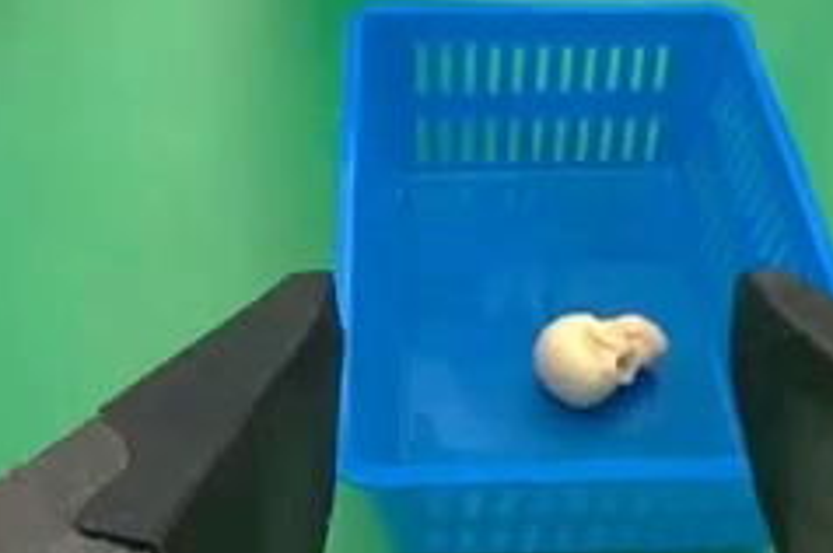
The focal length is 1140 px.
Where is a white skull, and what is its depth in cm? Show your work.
Location: (596, 351)
Edges: (547, 383), (641, 316)
Apparent span = √((641 - 547)² + (383 - 316)²) = 115 px
Physical span ≈ 2.9 cm
Distance = focal length · physical span / apparent span = 1140 · 2.9 / 115 = 28.7 cm
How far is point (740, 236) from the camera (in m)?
0.30
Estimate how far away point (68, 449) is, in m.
0.07
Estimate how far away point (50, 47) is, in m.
0.40
